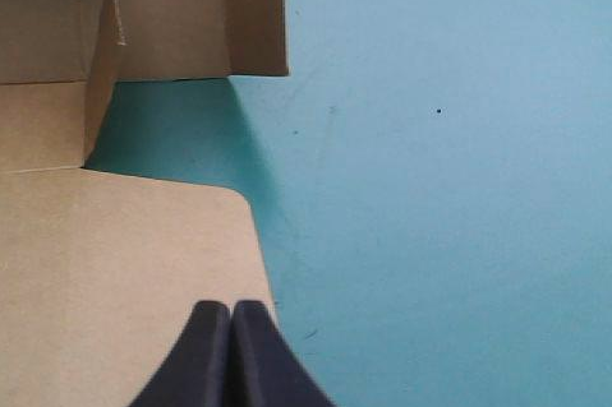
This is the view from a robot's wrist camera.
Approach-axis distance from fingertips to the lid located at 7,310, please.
~15.9 cm
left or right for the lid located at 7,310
Left
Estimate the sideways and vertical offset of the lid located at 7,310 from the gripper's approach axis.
Left: 10.5 cm; down: 9.3 cm
